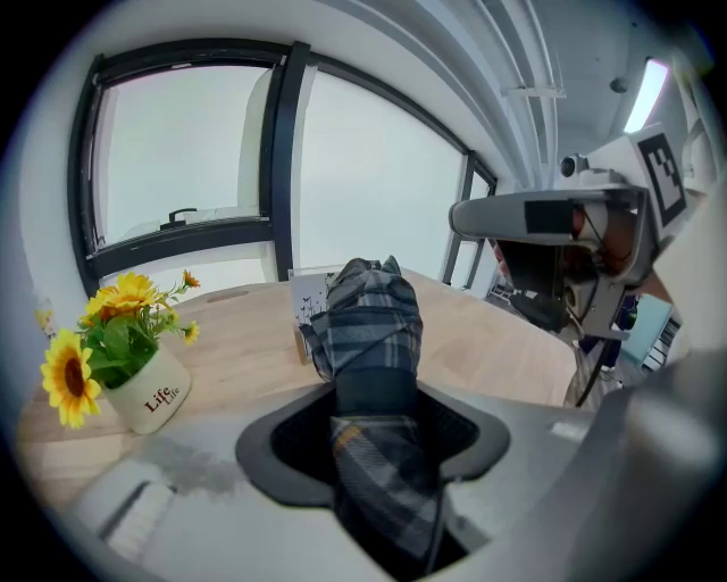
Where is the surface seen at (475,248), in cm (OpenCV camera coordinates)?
(136.3, -55.3, 187.4)

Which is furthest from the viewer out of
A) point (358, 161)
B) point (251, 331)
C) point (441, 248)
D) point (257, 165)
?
point (441, 248)

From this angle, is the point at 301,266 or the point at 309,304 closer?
the point at 309,304

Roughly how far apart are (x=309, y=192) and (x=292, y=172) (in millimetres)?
126

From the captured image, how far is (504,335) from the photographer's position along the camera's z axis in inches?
12.88

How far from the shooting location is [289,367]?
9.27 inches

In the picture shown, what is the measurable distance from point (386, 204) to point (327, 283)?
0.953m

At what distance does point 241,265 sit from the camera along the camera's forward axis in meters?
0.682

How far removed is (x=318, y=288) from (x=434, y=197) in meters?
1.389

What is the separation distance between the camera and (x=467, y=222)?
0.095 m

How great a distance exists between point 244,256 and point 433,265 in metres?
1.508

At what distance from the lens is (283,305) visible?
0.402 m

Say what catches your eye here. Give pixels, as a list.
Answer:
- umbrella (366, 331)

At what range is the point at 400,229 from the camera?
1.152 meters

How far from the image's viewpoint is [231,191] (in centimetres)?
54.5

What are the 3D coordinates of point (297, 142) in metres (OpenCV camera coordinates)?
(-0.309, -0.681, 0.596)

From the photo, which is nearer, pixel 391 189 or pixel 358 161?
pixel 358 161

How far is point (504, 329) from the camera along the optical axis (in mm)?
350
